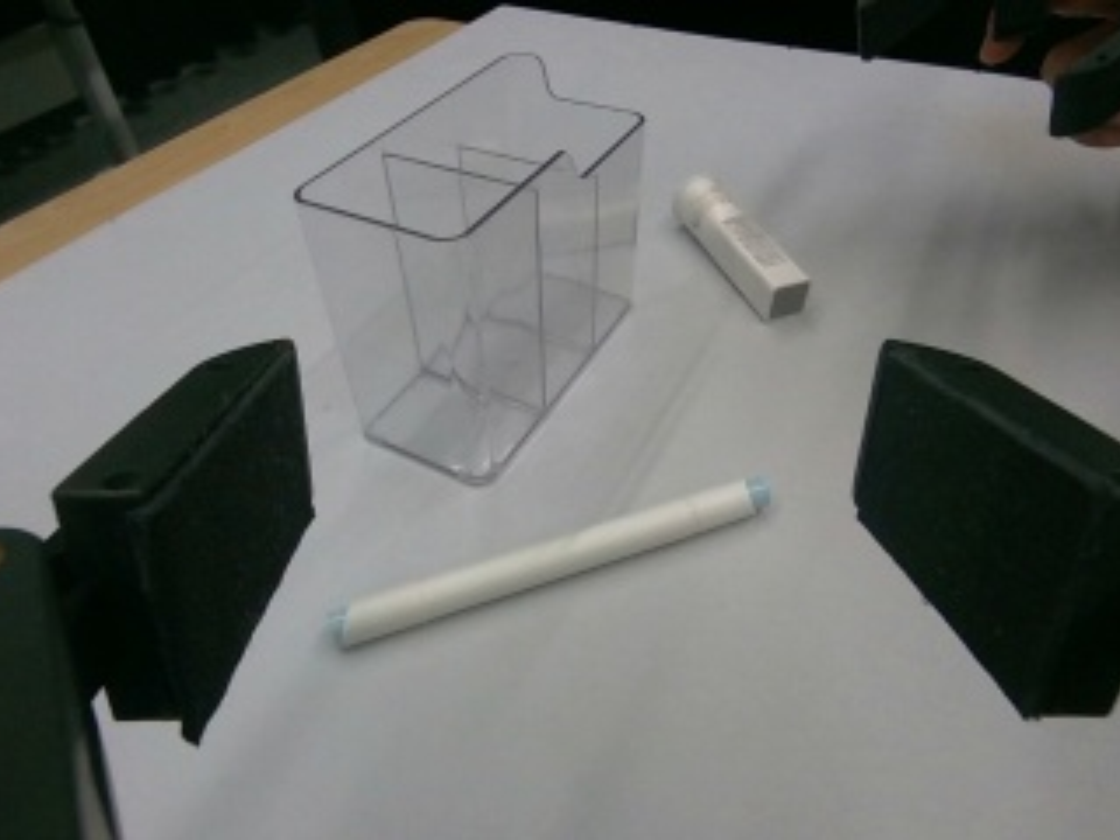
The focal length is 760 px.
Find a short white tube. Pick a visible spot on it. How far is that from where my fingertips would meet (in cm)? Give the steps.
Where the fingertips would meet: at (565, 387), depth ≈ 10.8 cm
Short white tube: at (771, 281), depth ≈ 32.1 cm
Forward = object depth - fingertip depth = 32.1 - 10.8 = 21.3 cm
Right of the fingertips ≈ 9.7 cm
Down from the fingertips ≈ -5.4 cm
Total distance = √(forward² + right² + down²) = √(21.3² + 9.7² + (-5.4)²) = 24.0 cm
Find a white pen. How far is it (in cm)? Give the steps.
Location: (540, 565)
Edges: (334, 629), (768, 493)
Size in the image = √((768 - 334)² + (629 - 493)²) = 455 px
True size ≈ 14.7 cm
Distance = focal length · true size / size in the image = 760 · 14.7 / 455 = 24.6 cm
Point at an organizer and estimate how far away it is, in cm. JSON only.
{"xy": [456, 201], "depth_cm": 25.3}
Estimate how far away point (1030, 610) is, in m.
0.076
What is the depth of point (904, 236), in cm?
37.5
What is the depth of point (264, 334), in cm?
34.5
